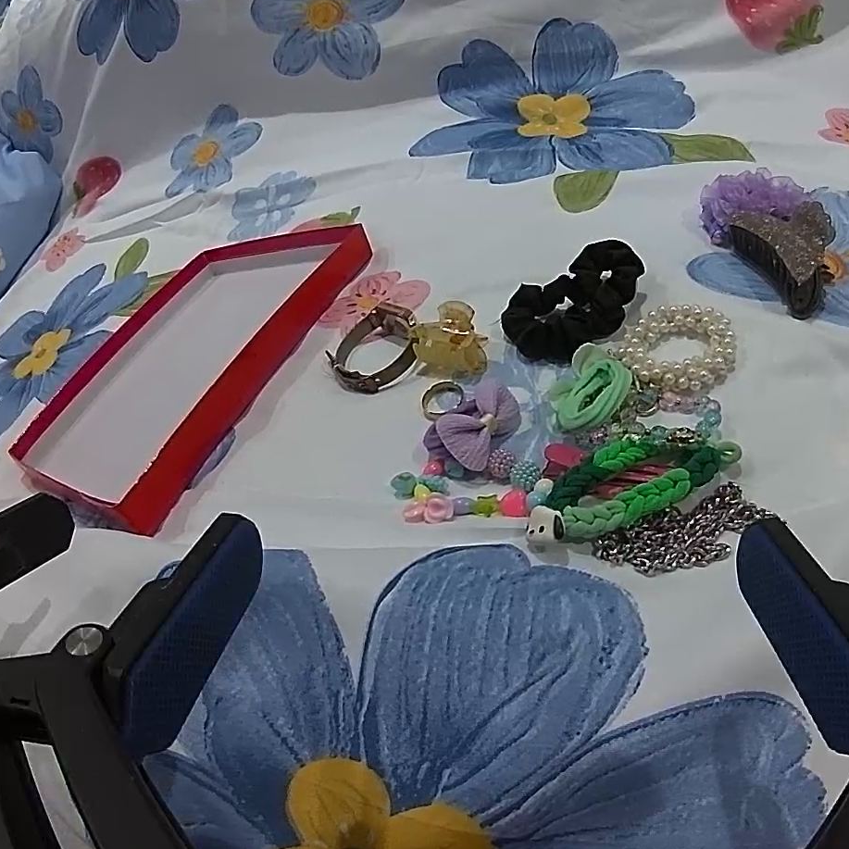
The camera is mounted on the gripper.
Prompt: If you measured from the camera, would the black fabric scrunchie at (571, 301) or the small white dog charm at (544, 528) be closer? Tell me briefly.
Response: Going with the small white dog charm.

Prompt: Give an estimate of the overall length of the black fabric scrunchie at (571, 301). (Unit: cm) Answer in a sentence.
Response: I'd put the black fabric scrunchie at (571, 301) at 8.8 cm.

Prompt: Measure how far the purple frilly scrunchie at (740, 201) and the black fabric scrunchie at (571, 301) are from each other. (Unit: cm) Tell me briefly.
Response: Straight line: 14.5 cm.

